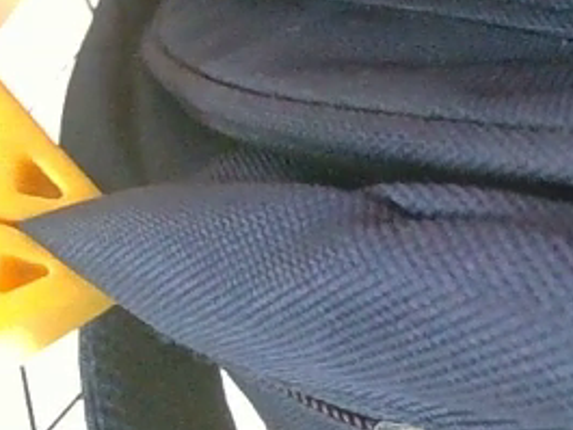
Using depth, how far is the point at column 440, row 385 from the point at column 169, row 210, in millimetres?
about 37 millimetres
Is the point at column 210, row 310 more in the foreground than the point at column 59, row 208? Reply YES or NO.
YES
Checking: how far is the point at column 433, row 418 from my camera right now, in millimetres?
about 73 millimetres
